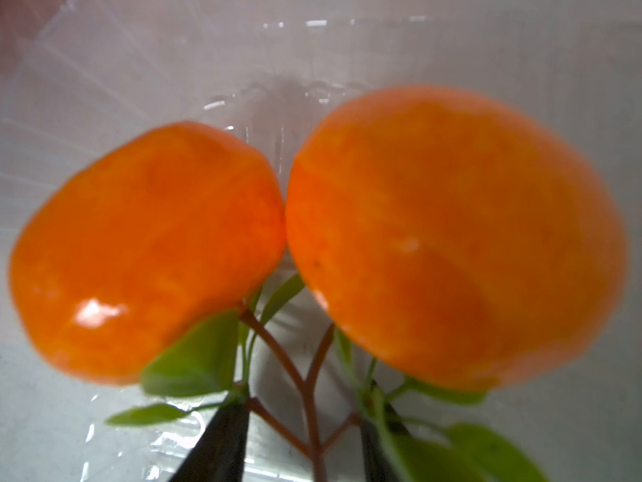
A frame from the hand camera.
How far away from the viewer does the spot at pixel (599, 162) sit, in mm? approx. 97mm
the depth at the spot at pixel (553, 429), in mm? approx. 94mm
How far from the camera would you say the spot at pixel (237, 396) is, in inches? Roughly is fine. approx. 3in
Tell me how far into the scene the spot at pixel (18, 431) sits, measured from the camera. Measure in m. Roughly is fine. approx. 0.11m
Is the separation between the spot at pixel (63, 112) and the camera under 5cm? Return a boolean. false
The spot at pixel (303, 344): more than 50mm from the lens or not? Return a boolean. true
